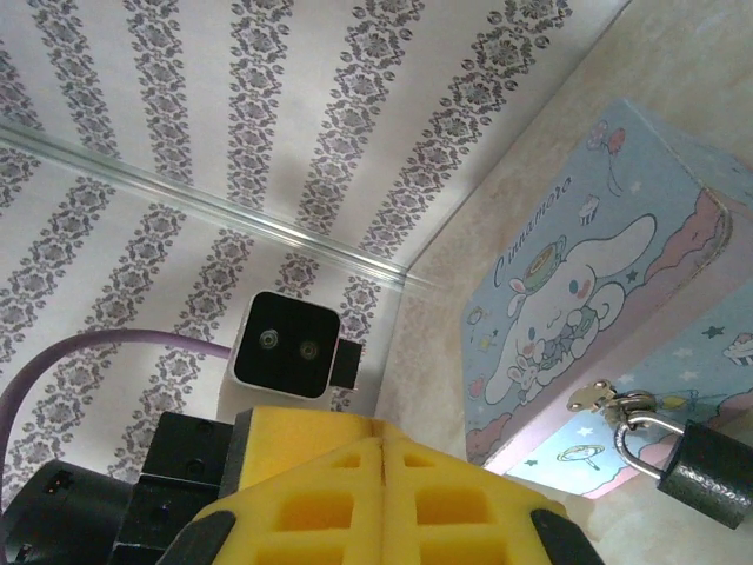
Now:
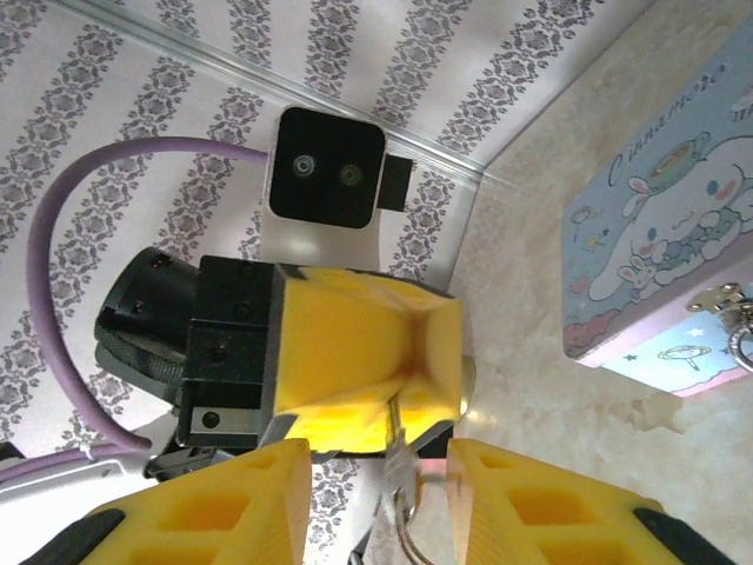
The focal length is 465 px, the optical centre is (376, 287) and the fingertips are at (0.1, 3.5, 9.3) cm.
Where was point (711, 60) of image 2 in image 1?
[561, 173]
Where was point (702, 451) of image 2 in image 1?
[619, 559]
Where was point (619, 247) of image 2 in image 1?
[507, 348]
